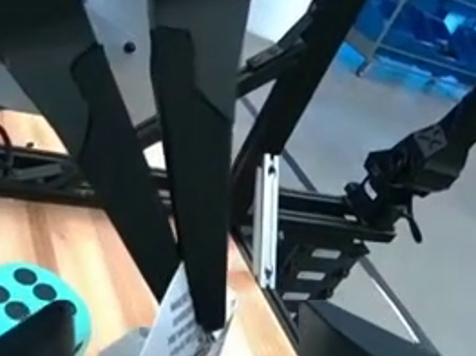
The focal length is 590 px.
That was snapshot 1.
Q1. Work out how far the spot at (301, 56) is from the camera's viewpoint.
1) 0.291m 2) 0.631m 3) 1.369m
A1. 2

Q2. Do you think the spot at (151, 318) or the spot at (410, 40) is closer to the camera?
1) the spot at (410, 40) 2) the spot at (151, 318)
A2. 2

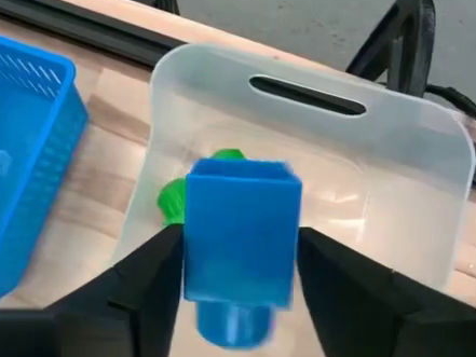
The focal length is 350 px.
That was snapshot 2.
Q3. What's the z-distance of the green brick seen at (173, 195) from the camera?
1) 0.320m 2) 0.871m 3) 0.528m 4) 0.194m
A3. 4

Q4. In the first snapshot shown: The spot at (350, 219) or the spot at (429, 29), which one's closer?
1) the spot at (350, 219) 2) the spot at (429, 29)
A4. 1

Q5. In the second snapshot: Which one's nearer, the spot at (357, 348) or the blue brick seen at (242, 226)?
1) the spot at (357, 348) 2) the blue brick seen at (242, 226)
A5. 1

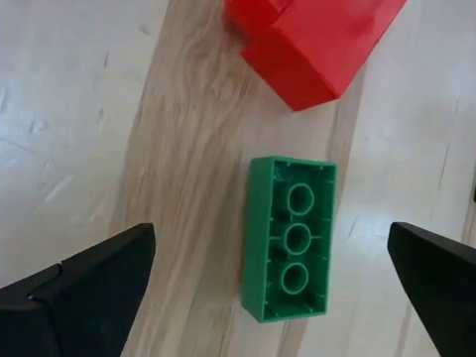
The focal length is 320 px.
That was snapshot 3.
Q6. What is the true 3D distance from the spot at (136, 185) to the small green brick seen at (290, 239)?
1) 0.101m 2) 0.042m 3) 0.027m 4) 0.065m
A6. 4

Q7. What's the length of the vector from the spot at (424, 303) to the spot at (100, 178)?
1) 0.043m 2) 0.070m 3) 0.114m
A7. 3

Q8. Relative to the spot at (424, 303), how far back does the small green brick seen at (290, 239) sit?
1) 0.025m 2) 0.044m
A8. 2

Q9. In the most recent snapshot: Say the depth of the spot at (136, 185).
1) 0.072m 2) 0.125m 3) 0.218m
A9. 2

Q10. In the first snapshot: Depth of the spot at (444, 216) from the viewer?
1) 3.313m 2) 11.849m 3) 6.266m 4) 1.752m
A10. 1

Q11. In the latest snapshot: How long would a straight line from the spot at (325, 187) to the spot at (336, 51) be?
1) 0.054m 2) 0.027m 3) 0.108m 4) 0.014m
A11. 1

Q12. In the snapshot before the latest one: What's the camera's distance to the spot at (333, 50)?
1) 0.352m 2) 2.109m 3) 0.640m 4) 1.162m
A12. 4

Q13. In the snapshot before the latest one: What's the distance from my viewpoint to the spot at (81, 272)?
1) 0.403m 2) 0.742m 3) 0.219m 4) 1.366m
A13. 3

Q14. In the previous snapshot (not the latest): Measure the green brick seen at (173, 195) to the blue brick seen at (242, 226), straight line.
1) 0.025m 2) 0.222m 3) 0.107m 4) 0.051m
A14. 3

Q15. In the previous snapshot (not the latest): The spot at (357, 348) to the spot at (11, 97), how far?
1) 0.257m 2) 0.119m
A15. 1

